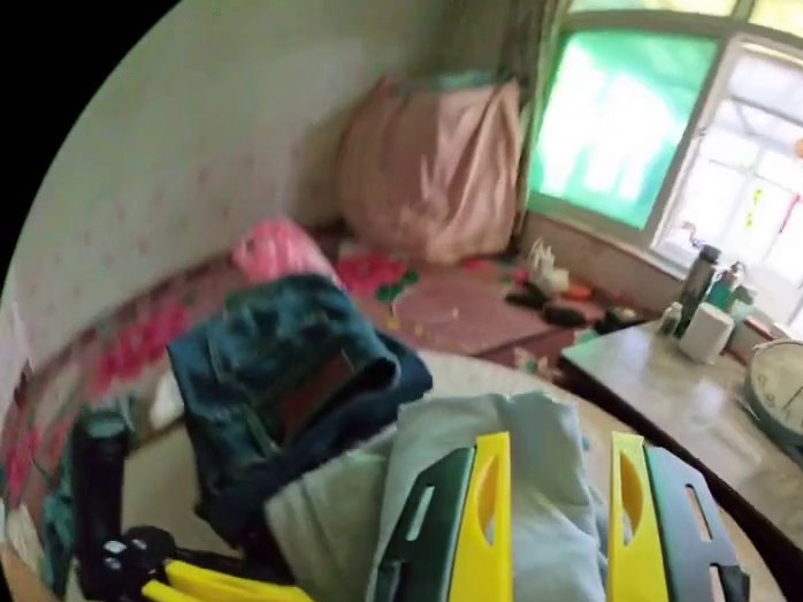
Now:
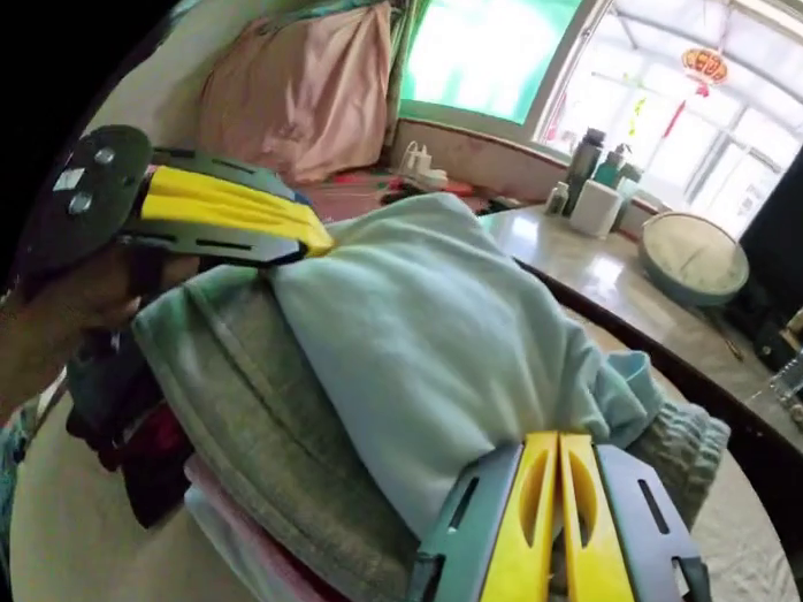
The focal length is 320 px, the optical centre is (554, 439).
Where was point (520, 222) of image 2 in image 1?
[630, 342]
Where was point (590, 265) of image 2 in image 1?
[694, 402]
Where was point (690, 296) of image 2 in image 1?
[791, 437]
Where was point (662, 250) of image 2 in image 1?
[767, 383]
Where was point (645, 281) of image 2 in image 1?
[748, 418]
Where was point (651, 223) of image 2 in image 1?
[760, 351]
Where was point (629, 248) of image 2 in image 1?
[736, 372]
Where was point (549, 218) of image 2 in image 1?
[659, 338]
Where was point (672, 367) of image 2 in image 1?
[756, 526]
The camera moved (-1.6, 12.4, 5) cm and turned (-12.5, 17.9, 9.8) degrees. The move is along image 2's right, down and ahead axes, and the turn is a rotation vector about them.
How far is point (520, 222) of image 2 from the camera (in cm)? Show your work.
Same point in image 1: (630, 342)
Lens distortion: too large to triangulate
Depth ≈ 71.0 cm
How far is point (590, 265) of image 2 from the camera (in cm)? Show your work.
Same point in image 1: (694, 402)
Lens distortion: too large to triangulate
Depth ≈ 69.0 cm
